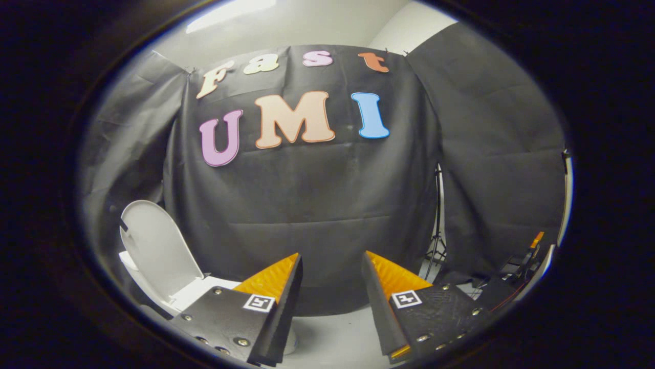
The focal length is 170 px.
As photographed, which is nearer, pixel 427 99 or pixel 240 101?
pixel 240 101

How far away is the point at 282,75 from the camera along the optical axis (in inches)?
28.58

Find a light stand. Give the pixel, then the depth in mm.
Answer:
[438,220], 897 mm

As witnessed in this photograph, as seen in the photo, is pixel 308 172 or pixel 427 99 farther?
pixel 427 99

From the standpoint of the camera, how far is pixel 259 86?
708 millimetres

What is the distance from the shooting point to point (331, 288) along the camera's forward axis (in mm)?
744

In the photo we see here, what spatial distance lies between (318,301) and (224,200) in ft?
2.620

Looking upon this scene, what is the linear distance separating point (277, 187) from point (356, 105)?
24.96 inches

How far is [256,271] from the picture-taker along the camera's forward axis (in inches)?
28.59

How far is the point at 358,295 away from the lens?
764 mm

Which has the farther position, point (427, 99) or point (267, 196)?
point (427, 99)

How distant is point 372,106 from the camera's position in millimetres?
789

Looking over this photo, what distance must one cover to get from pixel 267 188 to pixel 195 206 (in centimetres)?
50.2

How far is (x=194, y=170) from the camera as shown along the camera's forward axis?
0.741 metres

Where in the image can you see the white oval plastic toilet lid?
(156, 248)

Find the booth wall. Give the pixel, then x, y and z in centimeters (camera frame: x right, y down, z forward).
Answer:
(307,205), at (-11.2, 7.3, 75.5)

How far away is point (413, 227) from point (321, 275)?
574mm

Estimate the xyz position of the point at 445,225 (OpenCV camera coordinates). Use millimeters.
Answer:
(715, 244, 863)

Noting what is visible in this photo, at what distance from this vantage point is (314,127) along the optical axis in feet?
2.432

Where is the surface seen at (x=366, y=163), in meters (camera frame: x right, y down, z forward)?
(0.164, -0.151, 0.782)
